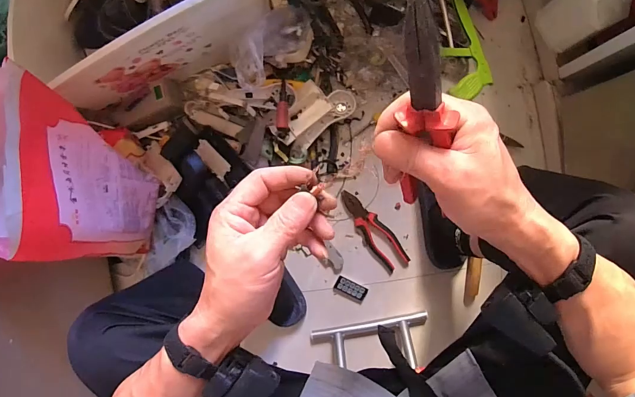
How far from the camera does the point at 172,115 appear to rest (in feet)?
2.519

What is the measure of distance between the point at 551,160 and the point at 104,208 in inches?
34.56

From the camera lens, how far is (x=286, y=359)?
2.608 feet

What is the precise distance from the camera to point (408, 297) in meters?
0.755

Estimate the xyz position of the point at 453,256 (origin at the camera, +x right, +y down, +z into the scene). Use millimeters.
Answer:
(288, 125, 734)

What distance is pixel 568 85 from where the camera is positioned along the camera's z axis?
2.027ft

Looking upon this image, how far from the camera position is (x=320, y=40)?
0.706 meters

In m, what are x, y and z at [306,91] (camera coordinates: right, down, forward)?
(-0.021, -0.216, 0.719)

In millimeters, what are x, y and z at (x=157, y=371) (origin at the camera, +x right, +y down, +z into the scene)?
(-138, 152, 271)

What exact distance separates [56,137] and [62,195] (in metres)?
0.097

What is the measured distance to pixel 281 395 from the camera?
430mm

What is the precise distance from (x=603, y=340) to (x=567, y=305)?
52 millimetres

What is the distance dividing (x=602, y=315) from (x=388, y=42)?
64.3cm

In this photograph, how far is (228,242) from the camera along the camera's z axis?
25.8 cm

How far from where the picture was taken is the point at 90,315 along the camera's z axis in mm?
349

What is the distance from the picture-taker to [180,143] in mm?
725

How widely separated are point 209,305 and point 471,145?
217 millimetres
